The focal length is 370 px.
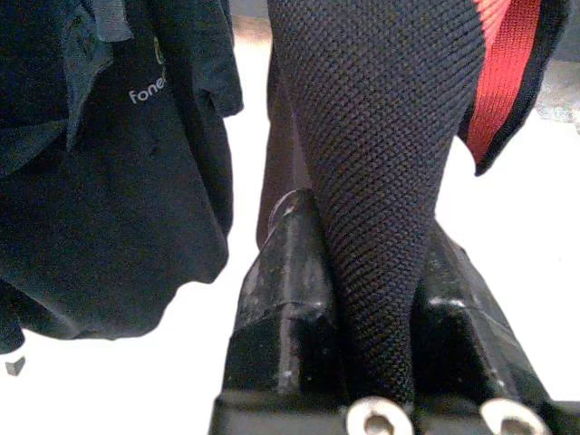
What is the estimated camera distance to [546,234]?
909 millimetres

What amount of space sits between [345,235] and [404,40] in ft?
0.102

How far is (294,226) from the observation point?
2.66 inches

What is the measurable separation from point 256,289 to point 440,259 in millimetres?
31

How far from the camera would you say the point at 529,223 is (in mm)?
923

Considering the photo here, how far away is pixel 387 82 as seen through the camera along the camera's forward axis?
0.056 meters

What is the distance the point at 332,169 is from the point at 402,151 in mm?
11

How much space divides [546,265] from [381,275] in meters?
1.011

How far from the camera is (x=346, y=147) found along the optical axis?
5.8 cm

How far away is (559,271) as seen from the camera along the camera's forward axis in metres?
0.860

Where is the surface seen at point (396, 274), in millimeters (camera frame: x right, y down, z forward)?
(17, 10, 58)

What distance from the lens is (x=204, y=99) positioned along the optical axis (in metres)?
0.394

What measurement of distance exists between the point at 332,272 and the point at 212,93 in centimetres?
36.8

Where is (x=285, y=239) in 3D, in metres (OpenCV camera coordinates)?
(-0.001, 0.005, 0.065)

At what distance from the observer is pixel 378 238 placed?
5.7 cm

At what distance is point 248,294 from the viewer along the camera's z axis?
0.060 metres

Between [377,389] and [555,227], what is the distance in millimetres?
1081

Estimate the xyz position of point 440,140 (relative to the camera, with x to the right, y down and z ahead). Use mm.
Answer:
(24, -11, 58)
